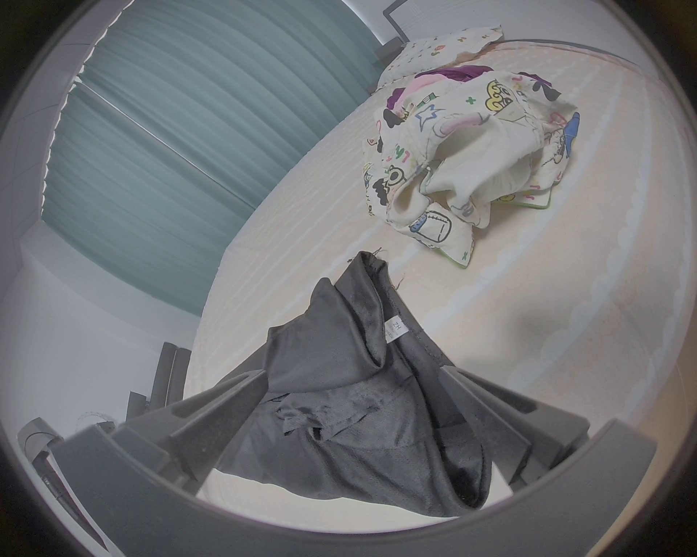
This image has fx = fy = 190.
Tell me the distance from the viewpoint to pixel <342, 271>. 255 millimeters
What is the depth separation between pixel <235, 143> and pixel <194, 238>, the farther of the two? 363 millimeters
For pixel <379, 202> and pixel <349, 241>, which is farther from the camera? Pixel <349, 241>
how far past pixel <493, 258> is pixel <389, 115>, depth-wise 46 millimeters
